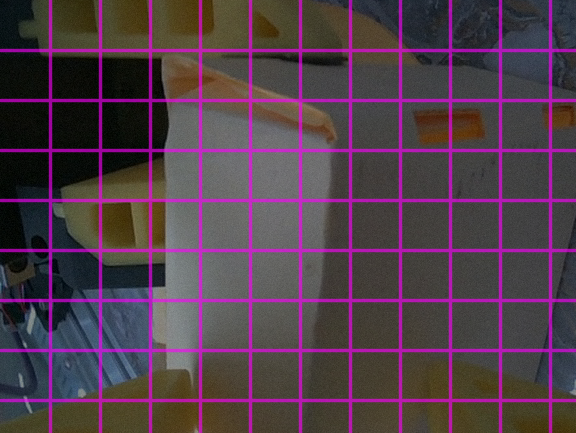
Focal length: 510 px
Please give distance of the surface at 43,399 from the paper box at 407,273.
0.491 meters.
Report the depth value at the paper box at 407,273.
0.081 meters.
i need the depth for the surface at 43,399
0.478 meters.
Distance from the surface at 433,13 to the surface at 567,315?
0.099 meters.
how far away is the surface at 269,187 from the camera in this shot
0.071 meters.
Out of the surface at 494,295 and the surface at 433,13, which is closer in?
The surface at 494,295.
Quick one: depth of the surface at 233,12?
0.101 meters.
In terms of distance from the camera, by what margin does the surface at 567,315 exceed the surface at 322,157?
0.080 meters.
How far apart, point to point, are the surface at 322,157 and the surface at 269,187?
0.011 meters.
